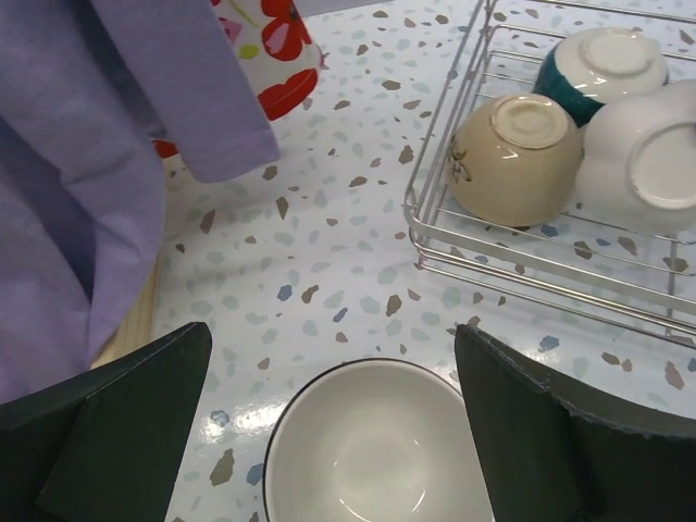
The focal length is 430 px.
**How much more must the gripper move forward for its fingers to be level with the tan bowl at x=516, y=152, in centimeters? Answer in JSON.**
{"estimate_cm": 19.5}

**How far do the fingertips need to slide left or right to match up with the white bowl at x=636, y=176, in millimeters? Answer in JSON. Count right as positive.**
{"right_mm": 178}

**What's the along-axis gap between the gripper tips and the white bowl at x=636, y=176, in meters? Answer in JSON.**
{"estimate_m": 0.125}

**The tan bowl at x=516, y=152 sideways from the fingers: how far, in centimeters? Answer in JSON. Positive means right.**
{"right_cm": 13.2}

